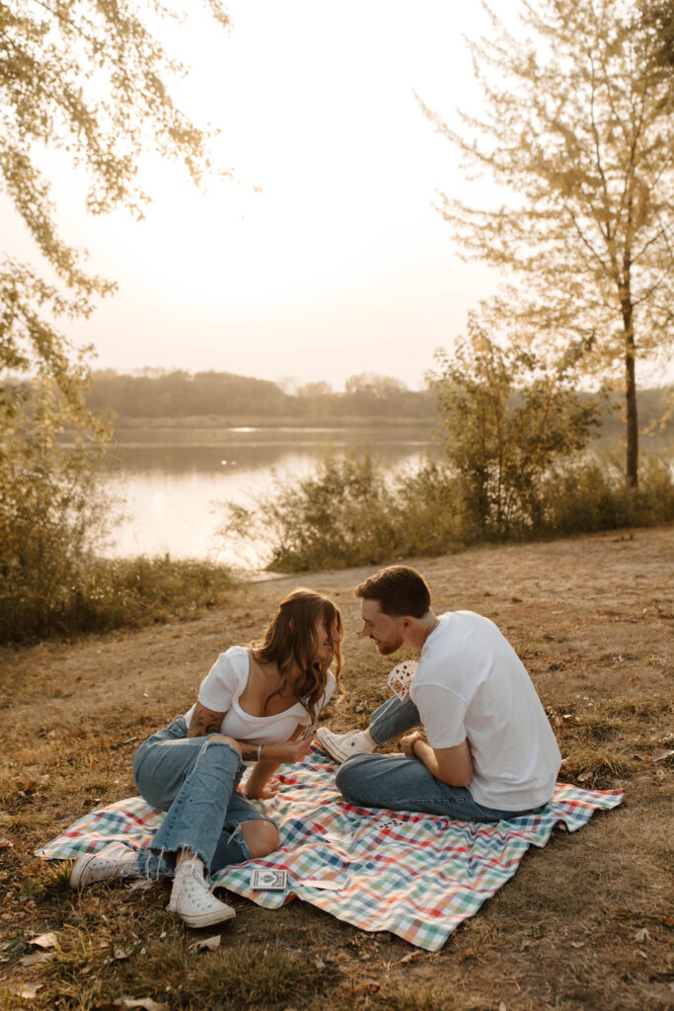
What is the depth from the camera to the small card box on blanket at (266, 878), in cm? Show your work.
Opposite edges: (249, 879), (288, 880)
Physical span across the view ≈ 13.9 cm
Apparent span = √((288 - 249)² + (880 - 879)²) = 39 px
Focal length ≈ 800 px
Depth = focal length × physical span / apparent span = 800 × 13.9 / 39 = 285.1 cm
